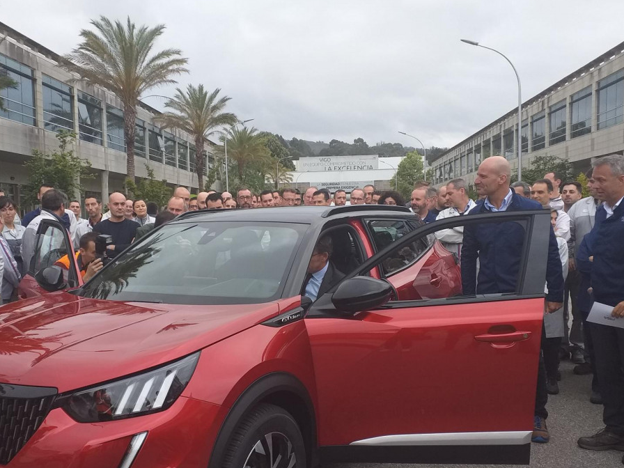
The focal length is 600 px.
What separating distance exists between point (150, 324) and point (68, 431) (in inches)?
24.6

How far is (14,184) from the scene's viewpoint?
30.5 meters

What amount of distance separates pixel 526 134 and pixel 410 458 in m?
54.7

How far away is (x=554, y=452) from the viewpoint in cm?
415

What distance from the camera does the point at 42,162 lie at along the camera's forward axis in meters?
25.0

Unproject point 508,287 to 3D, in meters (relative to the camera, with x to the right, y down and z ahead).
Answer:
(1.29, 0.35, 4.01)

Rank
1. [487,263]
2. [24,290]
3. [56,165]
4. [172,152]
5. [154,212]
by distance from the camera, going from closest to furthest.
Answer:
[487,263], [24,290], [154,212], [56,165], [172,152]

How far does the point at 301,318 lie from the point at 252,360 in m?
0.47

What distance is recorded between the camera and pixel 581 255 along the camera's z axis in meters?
4.92

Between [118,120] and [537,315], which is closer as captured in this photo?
[537,315]

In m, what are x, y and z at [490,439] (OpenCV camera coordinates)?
(0.89, 1.03, 3.02)

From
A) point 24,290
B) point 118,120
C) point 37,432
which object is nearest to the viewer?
point 37,432

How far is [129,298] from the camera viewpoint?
121 inches

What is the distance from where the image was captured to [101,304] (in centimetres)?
297

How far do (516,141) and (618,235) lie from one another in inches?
2185

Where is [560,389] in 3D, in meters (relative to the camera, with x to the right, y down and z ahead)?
(2.32, 1.46, 5.71)

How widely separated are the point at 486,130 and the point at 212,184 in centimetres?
3749

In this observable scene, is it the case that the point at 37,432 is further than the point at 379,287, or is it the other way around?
the point at 379,287

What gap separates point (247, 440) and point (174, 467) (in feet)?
1.19

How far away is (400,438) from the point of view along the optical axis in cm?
297

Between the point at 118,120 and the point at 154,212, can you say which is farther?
the point at 118,120

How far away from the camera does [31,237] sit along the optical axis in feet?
17.3

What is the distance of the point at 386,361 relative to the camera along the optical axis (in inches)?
115
